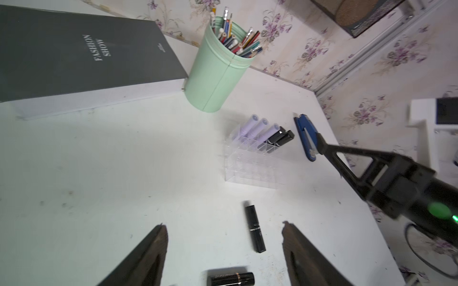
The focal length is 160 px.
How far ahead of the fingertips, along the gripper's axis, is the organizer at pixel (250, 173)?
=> It's 24.2 centimeters.
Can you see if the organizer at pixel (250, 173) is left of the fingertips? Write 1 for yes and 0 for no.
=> 0
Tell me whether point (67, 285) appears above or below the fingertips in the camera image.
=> In the camera image, point (67, 285) is below the fingertips.
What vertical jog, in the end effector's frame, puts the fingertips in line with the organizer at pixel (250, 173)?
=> Move 14.7 centimeters down.
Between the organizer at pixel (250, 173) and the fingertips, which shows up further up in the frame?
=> The organizer at pixel (250, 173) is further up in the frame.
